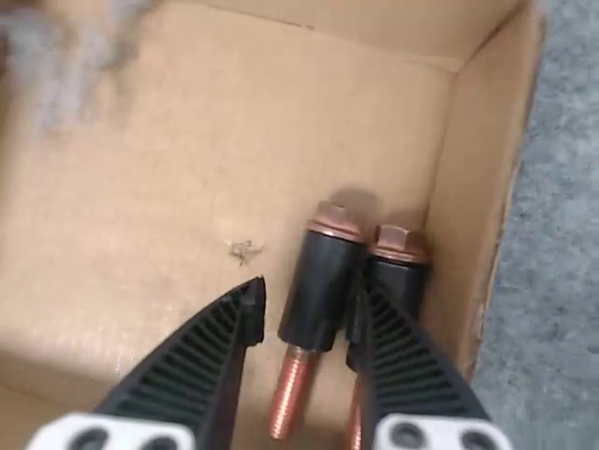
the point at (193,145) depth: 14.8 centimeters
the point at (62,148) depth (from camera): 14.7 centimeters
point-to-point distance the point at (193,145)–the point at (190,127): 0.6 centimeters
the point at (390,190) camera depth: 14.8 centimeters
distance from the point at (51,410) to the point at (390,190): 13.4 centimeters
